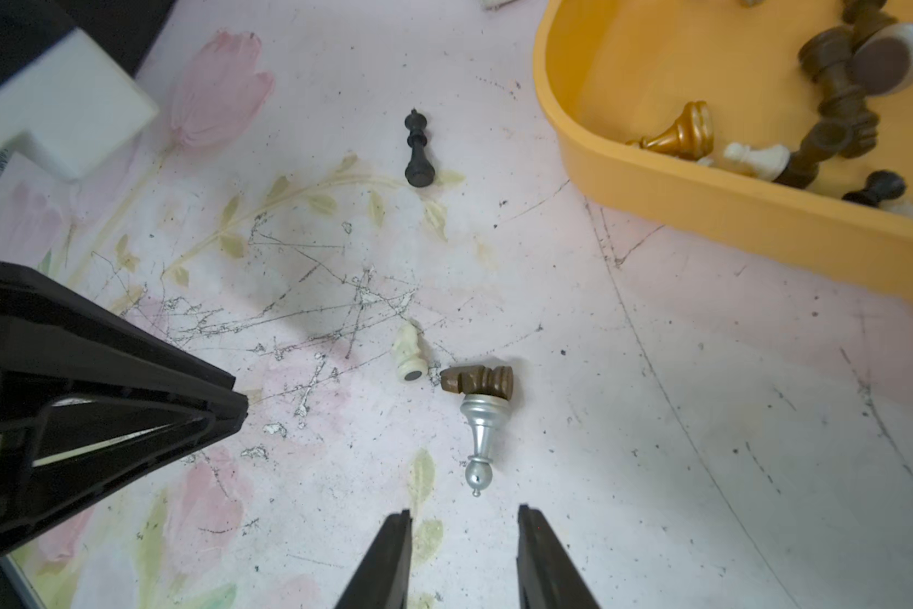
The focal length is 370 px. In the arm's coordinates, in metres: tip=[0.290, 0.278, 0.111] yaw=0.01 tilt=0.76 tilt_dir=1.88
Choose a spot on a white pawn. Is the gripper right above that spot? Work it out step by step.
White pawn: pixel (768, 160)
Where the gripper would land: (511, 481)
Offset right in the image ≈ 0.122 m
Offset up in the image ≈ 0.133 m
Image right, in the arm's axes = (cos(yaw), sin(yaw)) = (cos(0.01), sin(0.01)) = (1.000, 0.010)
Image up, in the arm's axes = (-sin(yaw), cos(yaw)) = (-0.010, 1.000)
Move = offset right × image right + offset up × image up = 0.122 × (1.000, 0.010) + 0.133 × (-0.010, 1.000) = (0.121, 0.134) m
Target = tip + move = (0.290, 0.278) + (0.121, 0.134) = (0.411, 0.412) m
Distance to move = √(0.121² + 0.134²) = 0.181 m
Lined up (within 0.02 m)? 0.181 ≥ 0.02, so no
